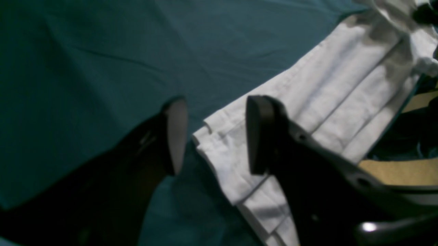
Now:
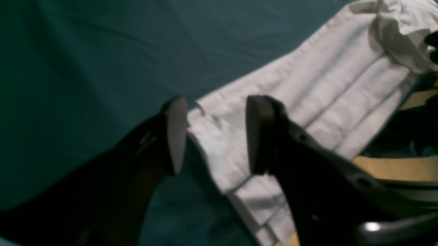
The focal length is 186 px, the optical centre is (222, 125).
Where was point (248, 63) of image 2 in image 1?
[250, 81]
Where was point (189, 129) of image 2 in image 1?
[198, 146]
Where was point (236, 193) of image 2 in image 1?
[245, 204]
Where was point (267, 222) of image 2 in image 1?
[275, 230]
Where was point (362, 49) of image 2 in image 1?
[356, 61]
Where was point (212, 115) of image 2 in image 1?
[218, 132]
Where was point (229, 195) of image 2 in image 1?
[238, 206]
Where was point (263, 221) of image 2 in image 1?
[272, 229]
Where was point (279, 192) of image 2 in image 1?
[284, 201]
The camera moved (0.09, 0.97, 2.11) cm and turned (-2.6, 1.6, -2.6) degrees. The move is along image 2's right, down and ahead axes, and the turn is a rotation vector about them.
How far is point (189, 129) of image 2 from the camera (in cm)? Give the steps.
In image 1: (198, 146)
Lens distortion: small
With the camera's turn undone = (198, 146) rotated by (2.6, -1.6, 2.6) degrees = (192, 136)
Disparity in y = 136 - 129 = 7 px, too small to triangulate
Depth by eye: about 19.1 cm
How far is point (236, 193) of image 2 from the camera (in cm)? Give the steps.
In image 1: (245, 204)
Lens distortion: small
With the camera's turn undone = (245, 204) rotated by (2.6, -1.6, 2.6) degrees = (236, 195)
Disparity in y = 195 - 193 = 2 px, too small to triangulate
Depth by eye: about 19.6 cm
